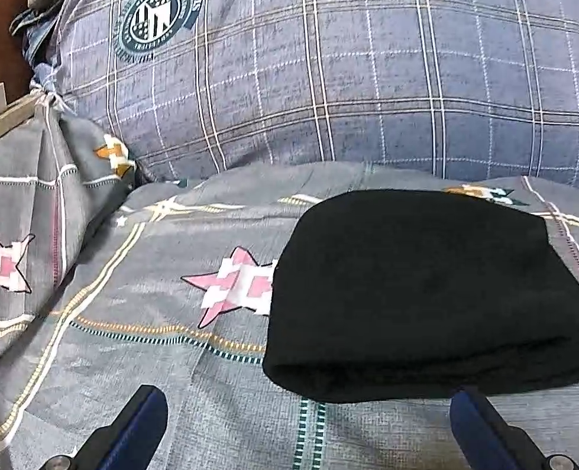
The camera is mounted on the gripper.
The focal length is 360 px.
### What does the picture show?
A folded piece of cloth lies on a patterned fabric surface in front of a checked backing, with two gripper fingers at the bottom edge.

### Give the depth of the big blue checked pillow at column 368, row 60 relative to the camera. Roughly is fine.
The image puts the big blue checked pillow at column 368, row 60 at a depth of 17 inches.

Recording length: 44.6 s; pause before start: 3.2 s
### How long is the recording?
44.6 s

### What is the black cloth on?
Grey patterned fabric

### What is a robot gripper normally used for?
Grasping and holding objects

